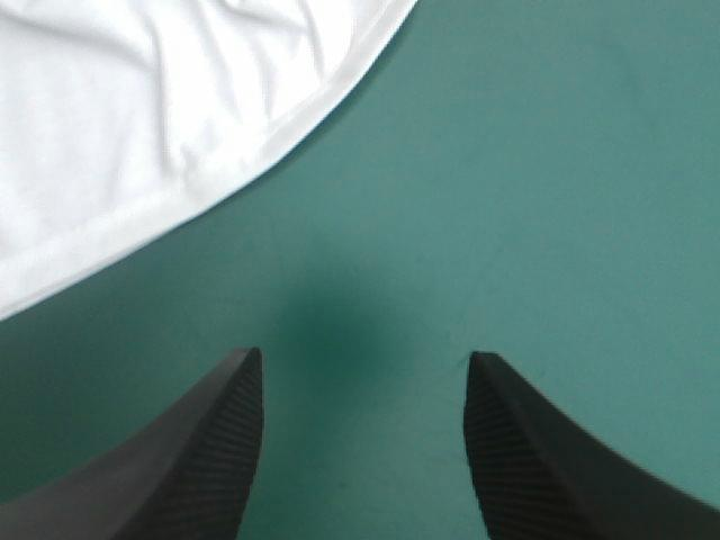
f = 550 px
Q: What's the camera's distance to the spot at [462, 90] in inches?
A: 10.7 inches.
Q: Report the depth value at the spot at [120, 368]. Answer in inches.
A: 9.9 inches.
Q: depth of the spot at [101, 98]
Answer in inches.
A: 10.2 inches.
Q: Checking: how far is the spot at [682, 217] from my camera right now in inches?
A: 10.8 inches.
